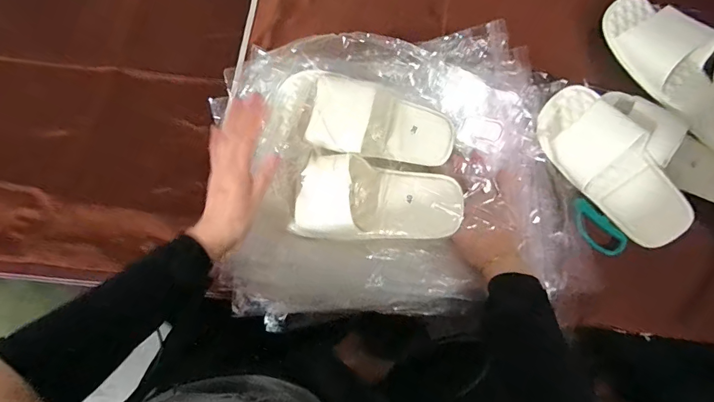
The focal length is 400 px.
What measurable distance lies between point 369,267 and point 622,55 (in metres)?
0.48

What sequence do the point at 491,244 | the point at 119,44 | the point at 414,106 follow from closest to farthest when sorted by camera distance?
the point at 491,244 < the point at 414,106 < the point at 119,44

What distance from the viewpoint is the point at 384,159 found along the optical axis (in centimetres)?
52.5

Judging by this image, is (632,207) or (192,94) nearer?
(632,207)

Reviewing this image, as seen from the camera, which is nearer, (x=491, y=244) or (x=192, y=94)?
(x=491, y=244)

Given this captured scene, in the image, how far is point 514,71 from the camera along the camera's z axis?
55.6cm

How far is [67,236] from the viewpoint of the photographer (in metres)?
0.54

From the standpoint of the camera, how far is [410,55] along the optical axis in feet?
1.61

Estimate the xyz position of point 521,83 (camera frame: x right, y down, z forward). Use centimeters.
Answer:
(22.7, -16.2, 55.3)

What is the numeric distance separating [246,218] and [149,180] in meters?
0.23

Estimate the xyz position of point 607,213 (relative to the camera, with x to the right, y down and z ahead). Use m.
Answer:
(0.329, 0.017, 0.527)

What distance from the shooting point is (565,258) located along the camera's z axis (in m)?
0.51

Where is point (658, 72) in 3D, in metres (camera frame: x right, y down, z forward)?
(0.420, -0.179, 0.559)

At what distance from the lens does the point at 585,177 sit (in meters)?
0.52

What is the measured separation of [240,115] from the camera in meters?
0.46

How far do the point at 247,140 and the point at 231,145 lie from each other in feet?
0.07

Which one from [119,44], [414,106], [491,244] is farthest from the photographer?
[119,44]

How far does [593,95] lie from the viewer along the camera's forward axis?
530mm

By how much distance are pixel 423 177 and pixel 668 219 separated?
31.0 cm

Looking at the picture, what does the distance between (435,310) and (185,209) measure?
37.9 cm

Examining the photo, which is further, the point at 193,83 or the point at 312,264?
the point at 193,83

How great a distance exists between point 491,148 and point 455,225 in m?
0.13

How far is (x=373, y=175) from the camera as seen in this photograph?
1.696ft
